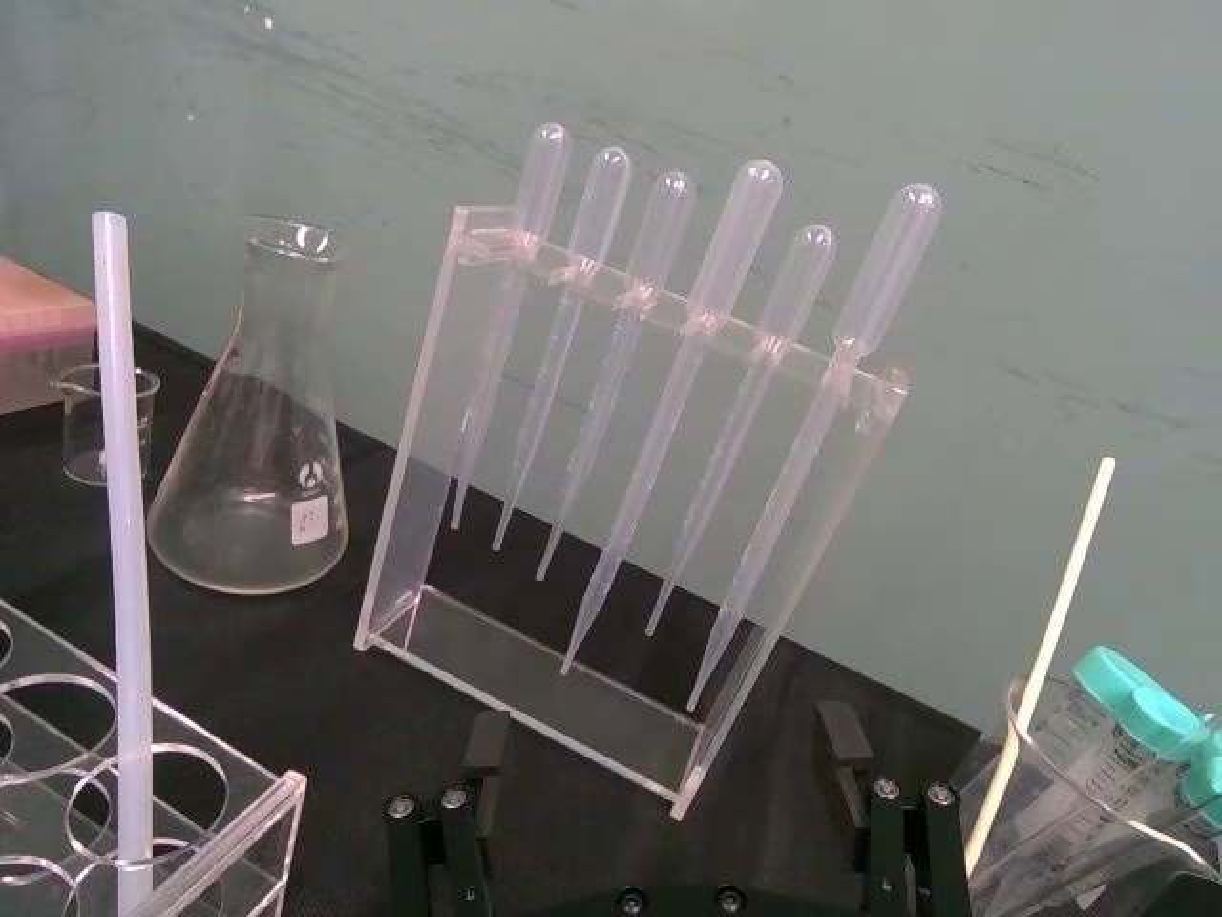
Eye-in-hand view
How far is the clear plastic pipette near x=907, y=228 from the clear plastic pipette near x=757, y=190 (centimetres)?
4.6cm
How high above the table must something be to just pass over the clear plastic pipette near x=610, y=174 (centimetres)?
21.5cm
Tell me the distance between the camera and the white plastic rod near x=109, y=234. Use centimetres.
17.0cm
